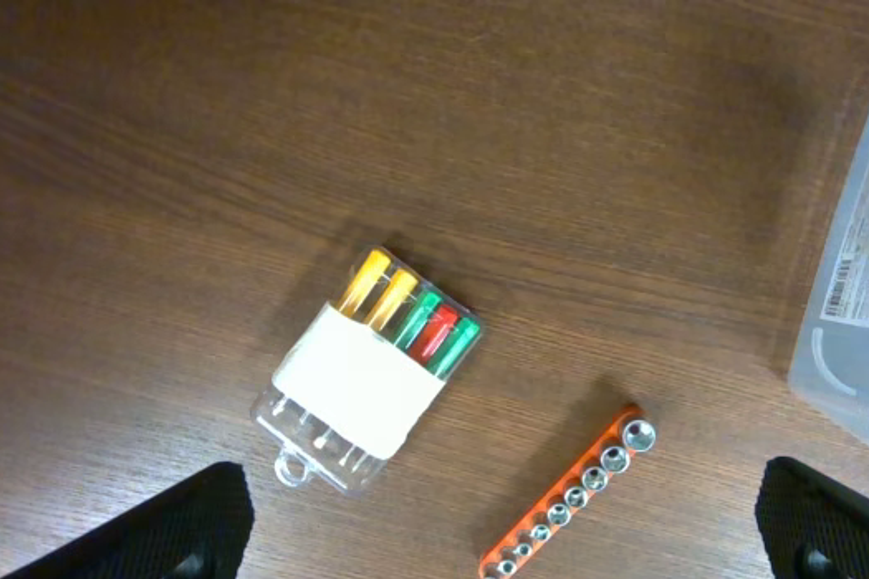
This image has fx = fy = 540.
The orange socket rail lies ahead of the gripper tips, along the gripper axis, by 11.9 cm.
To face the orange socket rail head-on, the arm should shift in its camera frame down.
